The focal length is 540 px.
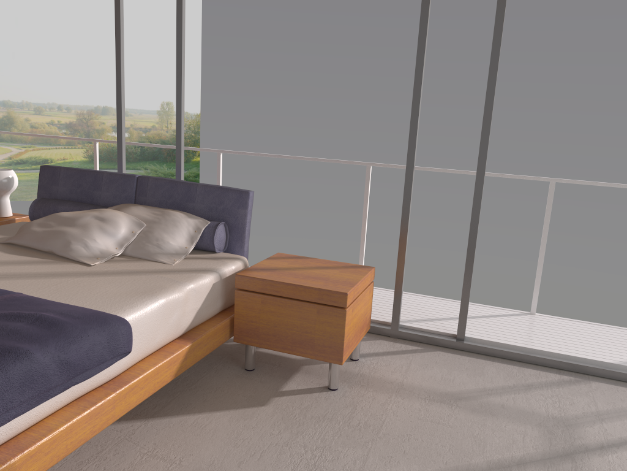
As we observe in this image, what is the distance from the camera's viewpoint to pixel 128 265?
291 cm

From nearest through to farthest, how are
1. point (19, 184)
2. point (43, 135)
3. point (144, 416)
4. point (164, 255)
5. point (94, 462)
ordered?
point (94, 462)
point (144, 416)
point (164, 255)
point (43, 135)
point (19, 184)

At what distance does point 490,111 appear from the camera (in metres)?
3.20

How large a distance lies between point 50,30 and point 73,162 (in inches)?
192

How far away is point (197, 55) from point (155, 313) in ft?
73.3

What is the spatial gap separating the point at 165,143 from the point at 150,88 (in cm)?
227

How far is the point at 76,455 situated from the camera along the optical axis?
7.28 ft

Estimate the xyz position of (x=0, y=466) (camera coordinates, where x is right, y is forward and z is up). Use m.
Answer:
(-0.96, 1.66, -0.70)

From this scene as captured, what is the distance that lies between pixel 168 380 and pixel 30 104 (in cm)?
2105

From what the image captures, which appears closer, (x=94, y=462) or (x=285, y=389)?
(x=94, y=462)

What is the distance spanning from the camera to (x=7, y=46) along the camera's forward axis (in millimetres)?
19474

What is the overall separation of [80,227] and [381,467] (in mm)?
2067

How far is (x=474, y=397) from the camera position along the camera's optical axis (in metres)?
2.89

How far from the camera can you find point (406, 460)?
2316mm

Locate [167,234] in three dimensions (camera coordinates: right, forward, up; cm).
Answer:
(-85, 315, 1)

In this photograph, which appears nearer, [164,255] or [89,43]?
[164,255]

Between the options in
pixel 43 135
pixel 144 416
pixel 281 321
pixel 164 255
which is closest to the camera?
pixel 144 416

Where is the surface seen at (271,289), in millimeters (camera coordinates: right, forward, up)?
(-219, 2830, -279)

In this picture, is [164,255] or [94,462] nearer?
[94,462]

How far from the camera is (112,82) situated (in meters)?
21.5

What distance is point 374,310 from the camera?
3.92 m

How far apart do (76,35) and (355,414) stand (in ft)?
71.3

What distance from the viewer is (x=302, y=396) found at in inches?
110
